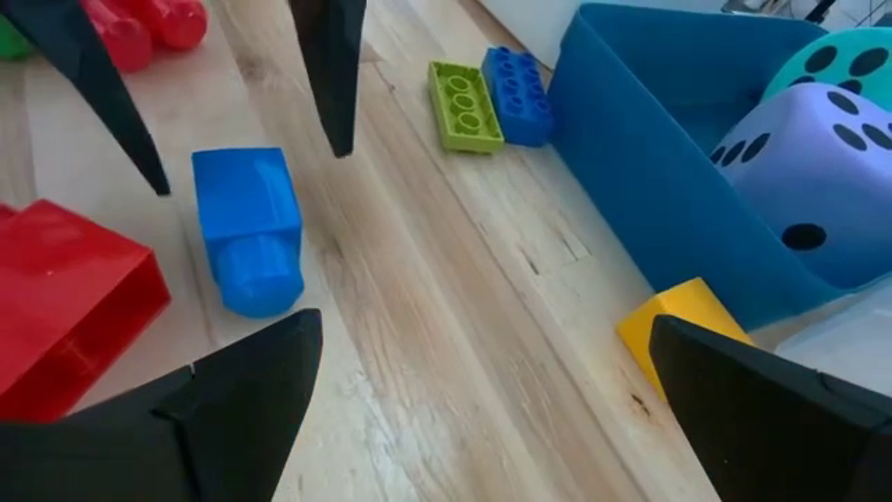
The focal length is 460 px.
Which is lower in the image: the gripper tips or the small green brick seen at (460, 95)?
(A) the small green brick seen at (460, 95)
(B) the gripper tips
B
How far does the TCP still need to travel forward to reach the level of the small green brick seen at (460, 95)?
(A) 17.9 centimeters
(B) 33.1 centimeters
A
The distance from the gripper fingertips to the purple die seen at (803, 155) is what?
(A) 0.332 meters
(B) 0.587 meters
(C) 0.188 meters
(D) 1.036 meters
C
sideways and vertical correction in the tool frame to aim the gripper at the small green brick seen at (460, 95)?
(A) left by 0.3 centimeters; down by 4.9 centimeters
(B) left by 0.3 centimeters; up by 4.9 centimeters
B
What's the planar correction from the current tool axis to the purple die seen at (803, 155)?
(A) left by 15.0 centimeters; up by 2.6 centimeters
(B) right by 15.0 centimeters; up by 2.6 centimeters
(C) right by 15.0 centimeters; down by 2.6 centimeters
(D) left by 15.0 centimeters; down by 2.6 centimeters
B
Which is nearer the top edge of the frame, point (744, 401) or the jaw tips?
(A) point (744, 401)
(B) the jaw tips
B
